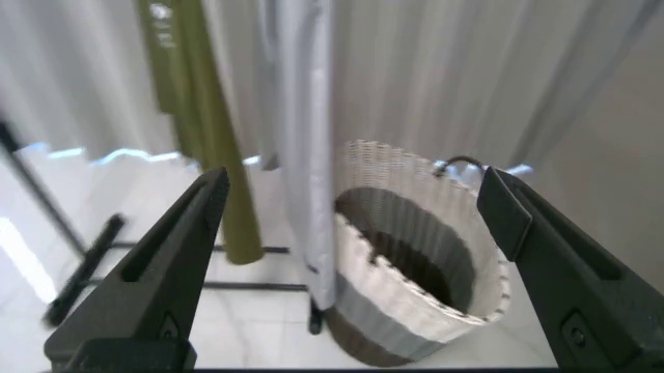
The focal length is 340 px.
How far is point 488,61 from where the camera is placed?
48.41 inches

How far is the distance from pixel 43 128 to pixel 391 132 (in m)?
1.507

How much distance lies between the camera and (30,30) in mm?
1138

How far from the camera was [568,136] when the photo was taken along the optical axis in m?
1.258

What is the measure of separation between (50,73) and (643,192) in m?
2.028

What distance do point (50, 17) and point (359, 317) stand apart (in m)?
1.399

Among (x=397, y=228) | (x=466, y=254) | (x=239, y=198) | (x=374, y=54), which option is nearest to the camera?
(x=239, y=198)

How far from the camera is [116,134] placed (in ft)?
4.795

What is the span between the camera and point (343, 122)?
1.401 m

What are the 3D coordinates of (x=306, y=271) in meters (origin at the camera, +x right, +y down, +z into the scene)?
(-0.052, 0.187, 0.737)

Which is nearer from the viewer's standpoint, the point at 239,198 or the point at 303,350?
the point at 239,198

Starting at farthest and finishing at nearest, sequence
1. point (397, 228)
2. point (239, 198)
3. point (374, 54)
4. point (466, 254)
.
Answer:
1. point (374, 54)
2. point (397, 228)
3. point (466, 254)
4. point (239, 198)

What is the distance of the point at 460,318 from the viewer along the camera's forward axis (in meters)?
0.527

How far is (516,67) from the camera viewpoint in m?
1.247

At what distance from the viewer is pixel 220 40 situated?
3.770ft

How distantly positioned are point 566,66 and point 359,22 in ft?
2.645

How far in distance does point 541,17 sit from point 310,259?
3.734 ft

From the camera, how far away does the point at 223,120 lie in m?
0.536

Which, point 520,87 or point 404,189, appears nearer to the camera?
point 404,189

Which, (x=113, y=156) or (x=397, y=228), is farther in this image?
(x=113, y=156)

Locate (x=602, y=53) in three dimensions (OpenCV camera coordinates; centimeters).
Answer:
(99.9, -49.2, 121.1)

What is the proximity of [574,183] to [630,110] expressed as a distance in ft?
0.965

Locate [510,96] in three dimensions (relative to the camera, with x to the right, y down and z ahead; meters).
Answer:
(0.723, -0.361, 1.330)
